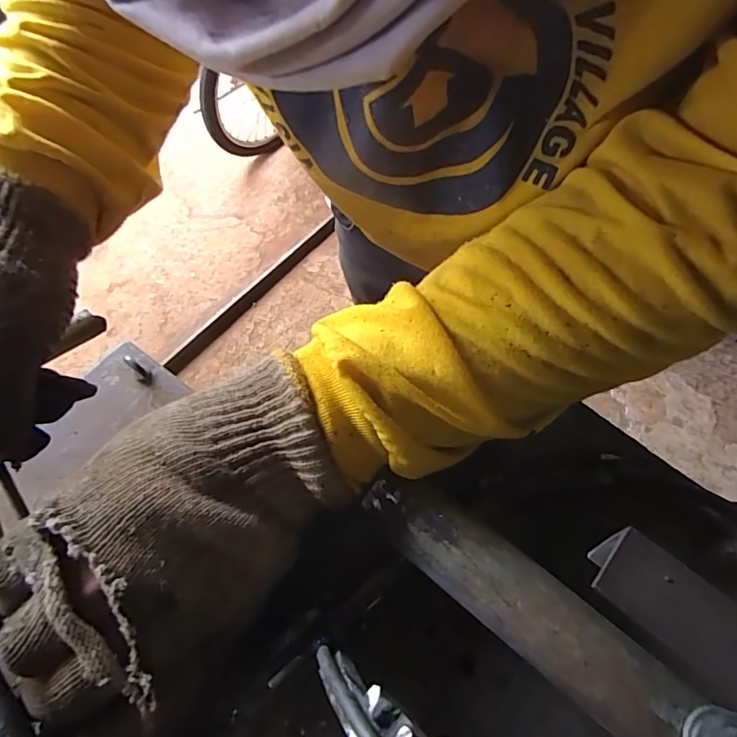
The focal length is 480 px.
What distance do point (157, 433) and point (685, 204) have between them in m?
0.203

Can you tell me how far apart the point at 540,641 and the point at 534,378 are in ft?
0.319

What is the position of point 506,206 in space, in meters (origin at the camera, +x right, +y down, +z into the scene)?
(0.066, -0.077, 0.232)

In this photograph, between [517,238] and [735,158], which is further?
[517,238]

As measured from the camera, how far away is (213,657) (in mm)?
174

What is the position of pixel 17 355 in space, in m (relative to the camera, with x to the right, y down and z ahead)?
(-0.159, -0.006, 0.218)

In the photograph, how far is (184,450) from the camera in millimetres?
175

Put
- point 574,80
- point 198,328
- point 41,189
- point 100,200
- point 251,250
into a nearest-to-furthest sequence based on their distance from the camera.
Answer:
1. point 574,80
2. point 41,189
3. point 100,200
4. point 198,328
5. point 251,250

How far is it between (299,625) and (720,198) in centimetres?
20.9

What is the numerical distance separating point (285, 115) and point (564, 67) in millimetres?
131

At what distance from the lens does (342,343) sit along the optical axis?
0.597 feet

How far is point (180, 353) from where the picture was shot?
1.200 m

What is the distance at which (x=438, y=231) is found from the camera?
268mm

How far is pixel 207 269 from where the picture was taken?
1.371 meters

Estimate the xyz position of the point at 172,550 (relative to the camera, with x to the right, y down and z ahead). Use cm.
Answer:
(-6.9, 6.5, 16.7)

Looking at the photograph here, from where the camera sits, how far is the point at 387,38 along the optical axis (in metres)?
0.139

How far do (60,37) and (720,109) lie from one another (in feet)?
0.981

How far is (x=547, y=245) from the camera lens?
18.3 cm

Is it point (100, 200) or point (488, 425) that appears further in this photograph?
point (100, 200)

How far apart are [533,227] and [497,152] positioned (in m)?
0.049

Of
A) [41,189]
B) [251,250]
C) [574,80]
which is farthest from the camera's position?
[251,250]

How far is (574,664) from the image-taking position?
0.553 feet

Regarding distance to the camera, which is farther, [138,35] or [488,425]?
[138,35]
